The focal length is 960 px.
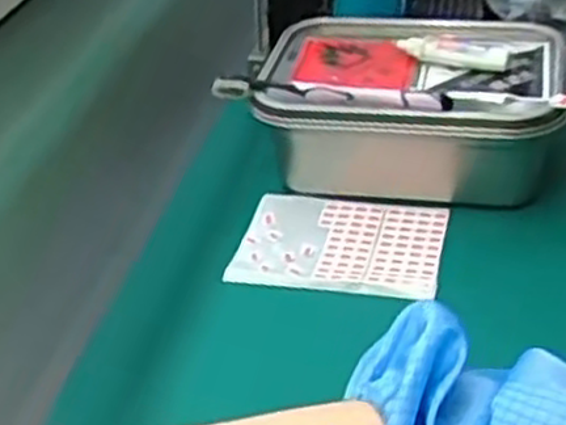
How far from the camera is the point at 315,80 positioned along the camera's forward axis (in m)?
0.76

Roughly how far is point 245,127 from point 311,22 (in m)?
0.17

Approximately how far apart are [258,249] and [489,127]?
0.20 meters

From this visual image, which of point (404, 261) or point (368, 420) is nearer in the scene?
point (368, 420)

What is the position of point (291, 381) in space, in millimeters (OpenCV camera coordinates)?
(8, 151, 861)

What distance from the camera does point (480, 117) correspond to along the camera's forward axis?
2.344ft

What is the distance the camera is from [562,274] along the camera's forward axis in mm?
802

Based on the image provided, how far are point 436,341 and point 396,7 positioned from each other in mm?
604

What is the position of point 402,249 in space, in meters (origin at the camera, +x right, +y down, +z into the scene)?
(0.092, 0.029, 0.735)

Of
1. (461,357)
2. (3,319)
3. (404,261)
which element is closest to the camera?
(461,357)

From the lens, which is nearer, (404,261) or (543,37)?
(404,261)

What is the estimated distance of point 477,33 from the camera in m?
0.81

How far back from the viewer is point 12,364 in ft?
2.83

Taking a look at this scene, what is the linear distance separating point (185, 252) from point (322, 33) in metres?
0.23

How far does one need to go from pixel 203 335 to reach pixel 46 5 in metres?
0.68

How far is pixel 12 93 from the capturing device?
1062 millimetres

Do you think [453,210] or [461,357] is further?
[453,210]

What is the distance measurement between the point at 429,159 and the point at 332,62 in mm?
128

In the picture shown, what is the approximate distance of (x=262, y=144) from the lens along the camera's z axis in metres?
0.76

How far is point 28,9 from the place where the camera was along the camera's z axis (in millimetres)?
1277

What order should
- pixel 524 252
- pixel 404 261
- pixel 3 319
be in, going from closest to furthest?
1. pixel 404 261
2. pixel 524 252
3. pixel 3 319

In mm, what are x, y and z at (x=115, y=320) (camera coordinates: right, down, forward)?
(-143, 93, 829)

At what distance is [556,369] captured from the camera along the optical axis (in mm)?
416
